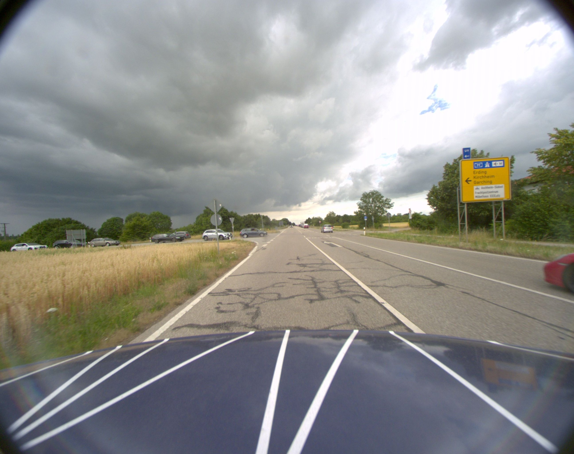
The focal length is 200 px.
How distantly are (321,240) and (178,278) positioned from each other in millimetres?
14678

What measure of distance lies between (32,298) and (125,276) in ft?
5.54

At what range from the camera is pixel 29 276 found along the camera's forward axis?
5.06m

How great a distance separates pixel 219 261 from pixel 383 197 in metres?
41.4

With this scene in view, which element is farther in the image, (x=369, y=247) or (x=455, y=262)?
(x=369, y=247)

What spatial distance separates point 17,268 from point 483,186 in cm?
2016

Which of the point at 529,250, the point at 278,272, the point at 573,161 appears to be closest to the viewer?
the point at 278,272

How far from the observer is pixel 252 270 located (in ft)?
25.0

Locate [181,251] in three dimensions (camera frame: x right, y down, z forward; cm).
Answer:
(-538, 113, 1020)

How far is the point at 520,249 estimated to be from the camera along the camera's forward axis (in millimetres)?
8526

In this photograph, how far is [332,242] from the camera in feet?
56.5

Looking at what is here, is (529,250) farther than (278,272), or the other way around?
(529,250)

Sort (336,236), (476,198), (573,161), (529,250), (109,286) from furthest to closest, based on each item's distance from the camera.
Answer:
(336,236), (573,161), (476,198), (529,250), (109,286)

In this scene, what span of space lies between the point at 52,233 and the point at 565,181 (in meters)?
84.6

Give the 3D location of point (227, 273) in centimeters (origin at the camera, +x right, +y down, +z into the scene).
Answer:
(-215, 156, 714)

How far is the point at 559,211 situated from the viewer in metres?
12.2

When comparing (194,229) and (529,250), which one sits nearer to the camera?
(529,250)

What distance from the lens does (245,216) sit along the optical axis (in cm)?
7001

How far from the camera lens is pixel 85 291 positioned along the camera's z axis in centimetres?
419

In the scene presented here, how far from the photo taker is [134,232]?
1945 inches

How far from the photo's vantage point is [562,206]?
12281 mm

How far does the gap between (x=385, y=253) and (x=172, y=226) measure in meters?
60.9

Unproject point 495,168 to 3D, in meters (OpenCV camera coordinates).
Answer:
(11.43, -3.34, 11.13)
